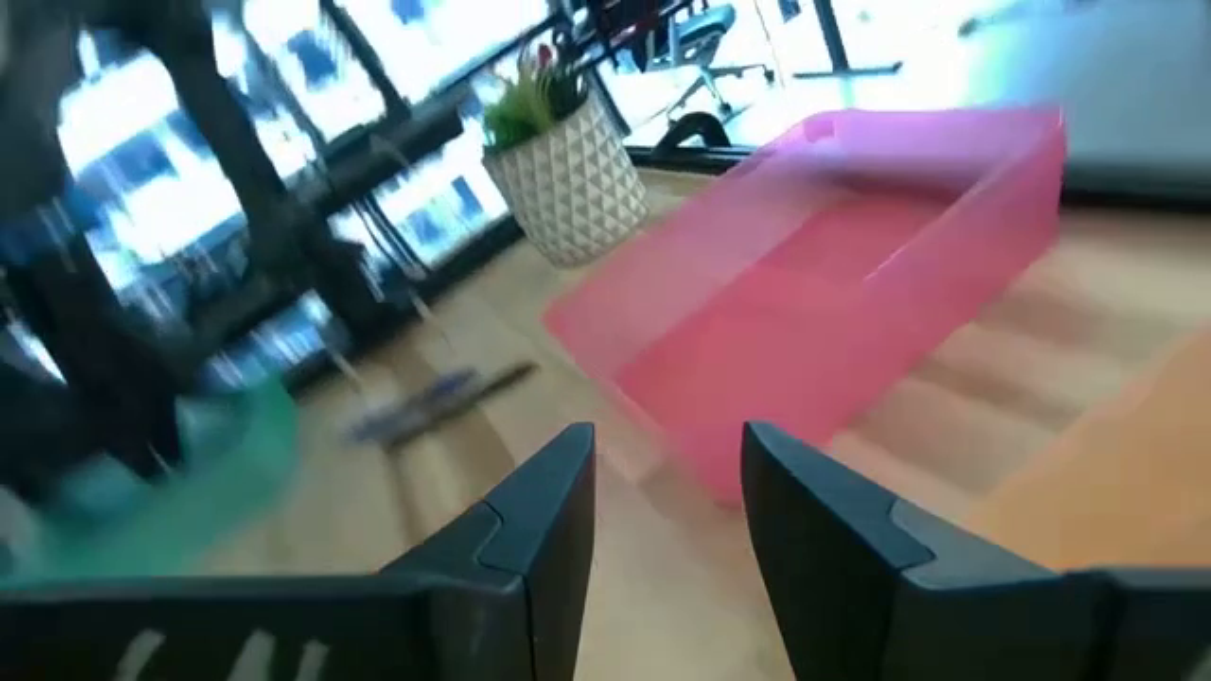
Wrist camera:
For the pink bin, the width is 262 mm.
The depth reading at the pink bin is 407 mm.
